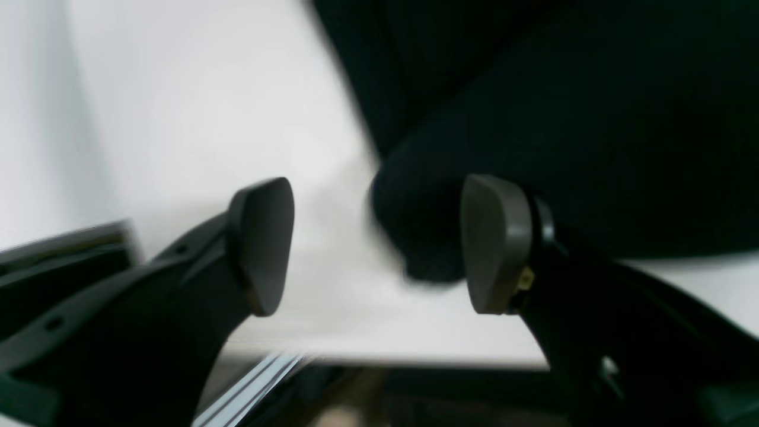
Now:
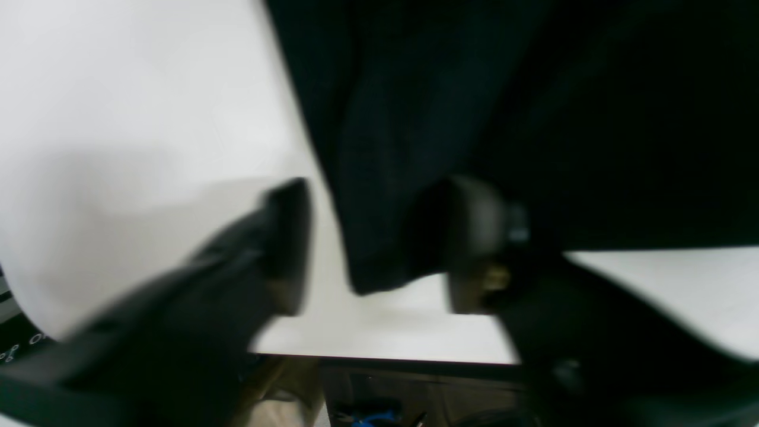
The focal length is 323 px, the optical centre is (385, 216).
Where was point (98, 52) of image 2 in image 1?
[235, 159]
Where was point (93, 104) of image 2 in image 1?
[230, 190]
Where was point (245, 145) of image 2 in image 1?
[327, 214]
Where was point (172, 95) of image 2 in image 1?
hidden
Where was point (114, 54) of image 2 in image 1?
[245, 160]
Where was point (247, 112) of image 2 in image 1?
[328, 193]
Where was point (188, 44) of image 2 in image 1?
[292, 154]
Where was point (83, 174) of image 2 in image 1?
hidden
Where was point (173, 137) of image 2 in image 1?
hidden
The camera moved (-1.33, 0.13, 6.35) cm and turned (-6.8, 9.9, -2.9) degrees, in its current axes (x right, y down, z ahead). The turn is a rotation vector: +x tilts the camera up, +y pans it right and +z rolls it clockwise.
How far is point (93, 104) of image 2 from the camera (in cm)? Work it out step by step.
In image 1: (230, 190)
Lens distortion: small
Without the rotation = (230, 190) rotated by (6.8, -9.9, 2.9) degrees = (153, 135)
Disparity in x = 153 - 93 = 60 px
Pixels from centre = 153 - 385 = -232 px
Depth = (focal length * move right - pixels from centre * move ahead) / disparity = (323 * (-1.33) - (-232) * 6.35) / 60 = (-429.59 - (-1473.2)) / 60 = 1043.61 / 60 = 17.4 cm
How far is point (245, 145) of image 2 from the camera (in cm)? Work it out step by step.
In image 1: (327, 214)
Lens distortion: small
Without the rotation = (327, 214) rotated by (6.8, -9.9, 2.9) degrees = (267, 170)
Disparity in y = 170 - 145 = 25 px
Pixels from centre = 170 - 216 = -46 px
Depth = (focal length * move down - pixels from centre * move ahead) / disparity = (323 * 0.13 - (-46) * 6.35) / 25 = (41.99 - (-292.1)) / 25 = 334.09 / 25 = 13.4 cm
